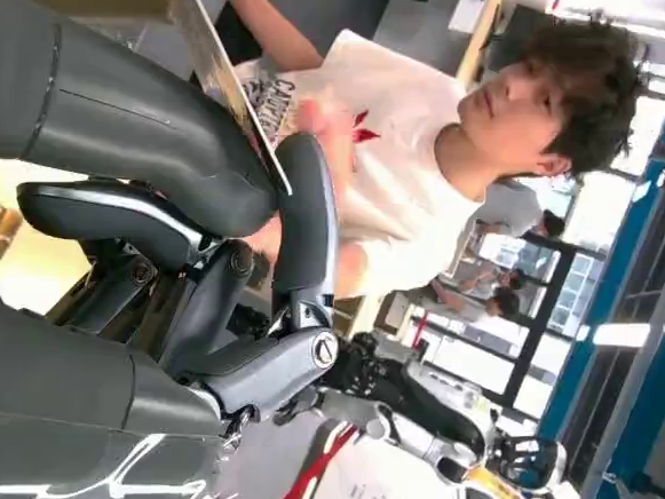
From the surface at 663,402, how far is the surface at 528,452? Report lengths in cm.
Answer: 239.3
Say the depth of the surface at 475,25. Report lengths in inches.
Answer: 100.9
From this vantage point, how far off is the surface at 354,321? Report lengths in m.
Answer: 2.394
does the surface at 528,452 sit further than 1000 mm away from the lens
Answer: yes
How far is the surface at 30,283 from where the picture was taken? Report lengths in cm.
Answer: 50.8
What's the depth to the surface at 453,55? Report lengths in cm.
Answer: 279.8
